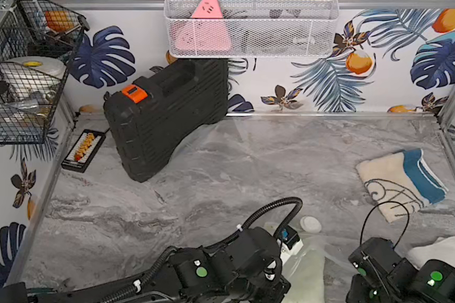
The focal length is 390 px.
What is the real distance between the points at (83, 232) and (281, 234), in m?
0.566
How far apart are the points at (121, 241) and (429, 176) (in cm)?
82.6
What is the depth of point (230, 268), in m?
0.576
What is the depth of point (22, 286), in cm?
44.7
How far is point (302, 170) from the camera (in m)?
1.115
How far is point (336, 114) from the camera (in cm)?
128.8
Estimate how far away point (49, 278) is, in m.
0.913
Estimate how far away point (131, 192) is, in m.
1.061
